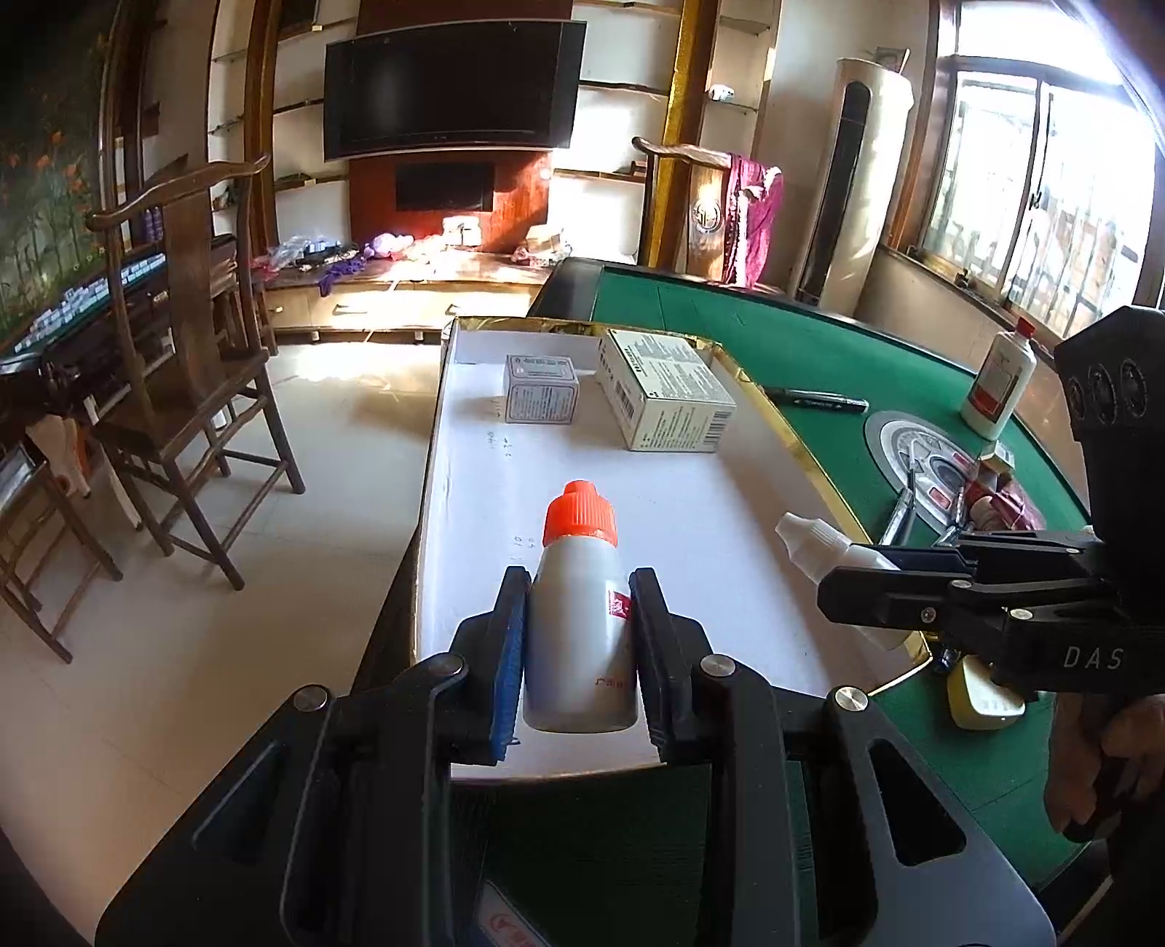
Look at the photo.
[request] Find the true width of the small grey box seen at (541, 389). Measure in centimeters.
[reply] About 4.7 cm, judging by the image.
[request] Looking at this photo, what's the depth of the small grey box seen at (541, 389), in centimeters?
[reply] 27.8 cm.
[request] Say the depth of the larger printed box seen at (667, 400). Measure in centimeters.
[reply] I'd estimate 27.0 cm.
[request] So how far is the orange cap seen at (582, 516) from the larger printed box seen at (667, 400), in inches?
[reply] 6.8 in or so.
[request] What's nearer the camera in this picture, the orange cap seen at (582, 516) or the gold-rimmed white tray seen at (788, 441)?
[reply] The orange cap is nearer.
